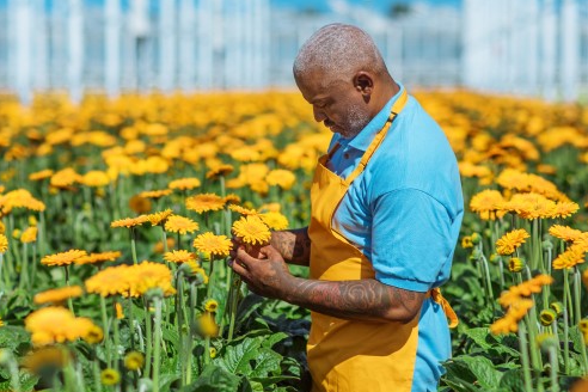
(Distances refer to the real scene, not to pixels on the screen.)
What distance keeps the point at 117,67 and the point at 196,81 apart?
962 cm

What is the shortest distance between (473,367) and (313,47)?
878 millimetres

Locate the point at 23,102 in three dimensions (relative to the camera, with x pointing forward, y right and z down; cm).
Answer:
(1585, -383, -133)

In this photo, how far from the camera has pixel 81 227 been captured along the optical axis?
4.96 meters

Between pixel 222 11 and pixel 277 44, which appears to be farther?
pixel 277 44

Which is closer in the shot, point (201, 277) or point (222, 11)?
point (201, 277)

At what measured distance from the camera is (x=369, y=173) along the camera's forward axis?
2.68 m

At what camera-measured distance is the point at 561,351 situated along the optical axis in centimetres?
297

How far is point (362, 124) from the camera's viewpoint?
271 centimetres

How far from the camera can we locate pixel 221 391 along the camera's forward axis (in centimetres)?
254

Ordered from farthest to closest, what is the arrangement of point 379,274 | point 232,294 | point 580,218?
point 580,218 > point 232,294 > point 379,274

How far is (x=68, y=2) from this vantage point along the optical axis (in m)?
17.9

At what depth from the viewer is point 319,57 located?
259 cm

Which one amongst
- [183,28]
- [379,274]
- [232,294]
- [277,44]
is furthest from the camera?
[277,44]

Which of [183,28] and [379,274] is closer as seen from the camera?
[379,274]

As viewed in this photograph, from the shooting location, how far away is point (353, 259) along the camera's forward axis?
9.18ft

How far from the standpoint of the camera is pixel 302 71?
261 centimetres

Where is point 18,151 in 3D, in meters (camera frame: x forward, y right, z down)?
(5.41, -1.33, -0.22)

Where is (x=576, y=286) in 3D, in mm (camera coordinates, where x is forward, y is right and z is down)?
(2722, 675, 216)

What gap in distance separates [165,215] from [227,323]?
0.54 metres

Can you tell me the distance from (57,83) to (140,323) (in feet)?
136

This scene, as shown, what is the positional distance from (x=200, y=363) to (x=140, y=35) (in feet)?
58.3

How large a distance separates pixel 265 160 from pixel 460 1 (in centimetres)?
4730
